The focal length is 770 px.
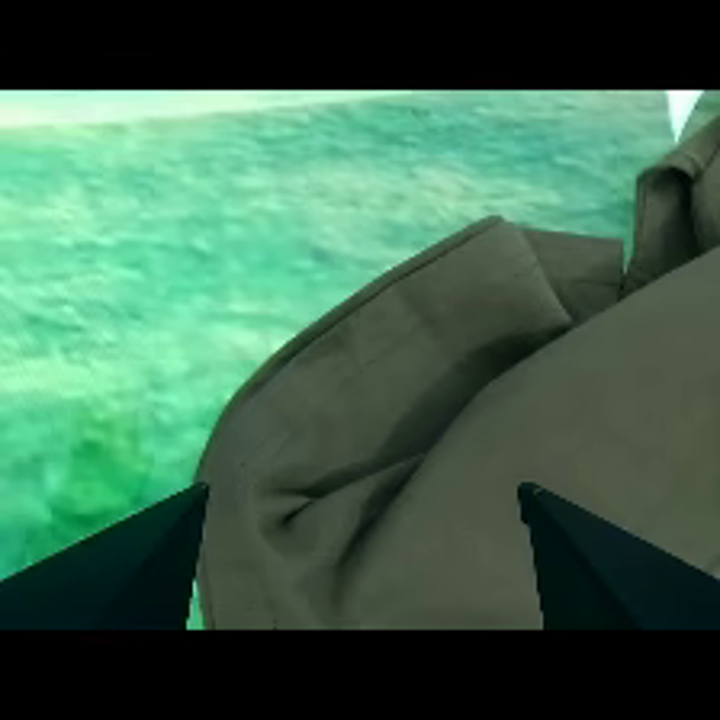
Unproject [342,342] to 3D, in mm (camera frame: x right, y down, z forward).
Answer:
(3, -12, 301)

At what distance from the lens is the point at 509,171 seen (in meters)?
0.333

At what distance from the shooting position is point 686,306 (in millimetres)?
311

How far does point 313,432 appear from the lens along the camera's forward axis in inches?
11.46

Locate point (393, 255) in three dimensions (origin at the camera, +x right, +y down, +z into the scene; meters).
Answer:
(0.024, -0.048, 0.314)

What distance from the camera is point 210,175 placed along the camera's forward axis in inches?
11.58

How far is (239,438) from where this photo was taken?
283mm

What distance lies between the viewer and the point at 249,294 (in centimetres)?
29.5

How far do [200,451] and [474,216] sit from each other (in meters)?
0.150

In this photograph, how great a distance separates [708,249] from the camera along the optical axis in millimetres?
347

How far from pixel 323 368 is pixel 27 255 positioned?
11.4 centimetres

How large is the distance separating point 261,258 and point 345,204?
0.042 metres

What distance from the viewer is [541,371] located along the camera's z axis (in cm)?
29.6

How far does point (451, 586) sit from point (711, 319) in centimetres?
15.2

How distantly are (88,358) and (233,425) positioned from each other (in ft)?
0.187

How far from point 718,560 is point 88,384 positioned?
0.254 metres

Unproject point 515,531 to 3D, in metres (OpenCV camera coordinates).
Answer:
(0.066, 0.058, 0.283)

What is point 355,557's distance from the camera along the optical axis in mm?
266
